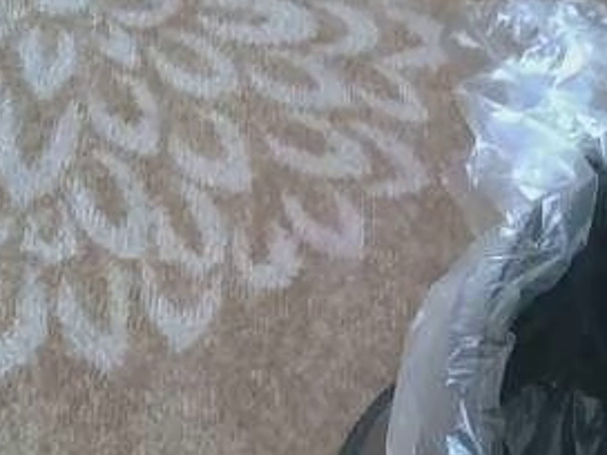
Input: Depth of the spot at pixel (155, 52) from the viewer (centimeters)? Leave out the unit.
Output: 52.4
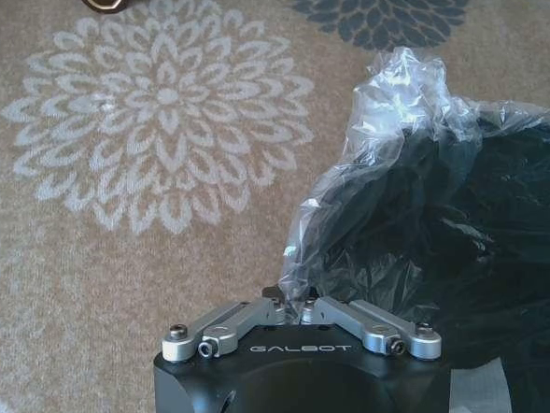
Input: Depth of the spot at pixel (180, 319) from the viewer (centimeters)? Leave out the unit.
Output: 43.0
